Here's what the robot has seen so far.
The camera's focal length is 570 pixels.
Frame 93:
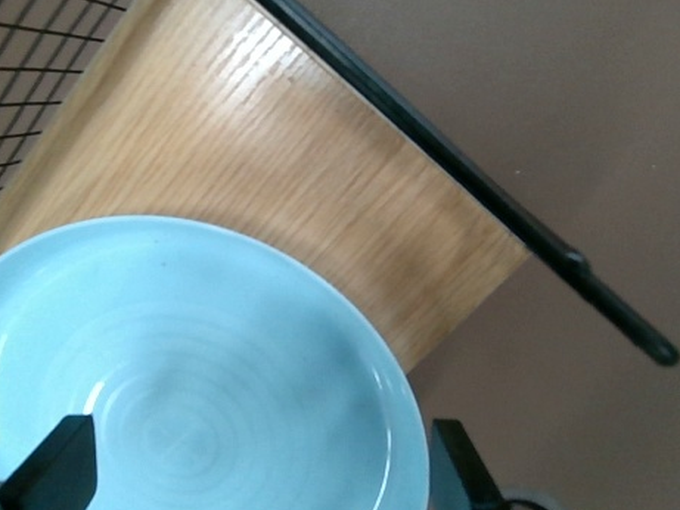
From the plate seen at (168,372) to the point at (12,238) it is 2.9 in.
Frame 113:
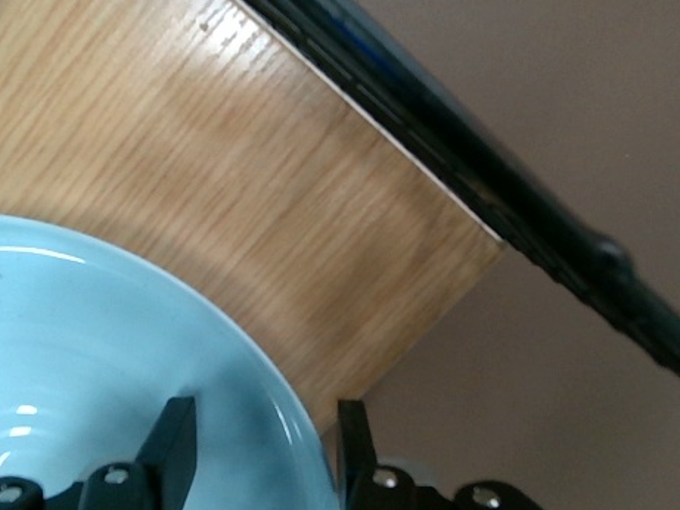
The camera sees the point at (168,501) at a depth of 5.3 in.
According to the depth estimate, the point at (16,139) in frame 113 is 5.6 in from the camera.
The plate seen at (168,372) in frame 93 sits 8.2 in from the camera.
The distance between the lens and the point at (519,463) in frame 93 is 15.7 in.
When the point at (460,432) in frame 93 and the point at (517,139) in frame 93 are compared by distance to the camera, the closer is the point at (460,432) in frame 93.
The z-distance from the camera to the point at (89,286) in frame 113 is 5.8 in.
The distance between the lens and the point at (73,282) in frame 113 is 5.7 in.
